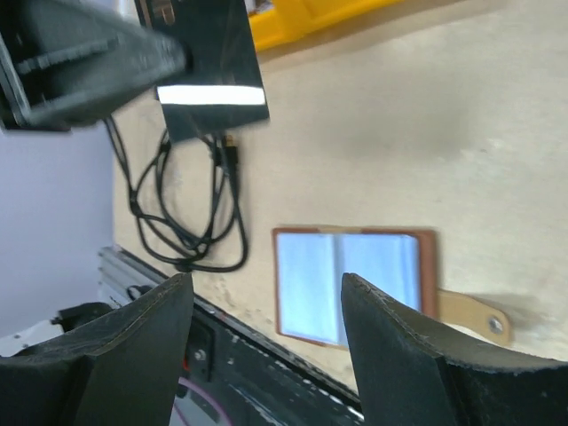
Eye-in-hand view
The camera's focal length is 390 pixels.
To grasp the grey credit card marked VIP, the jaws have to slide left.
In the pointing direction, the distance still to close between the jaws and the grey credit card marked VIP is 8.9 centimetres.
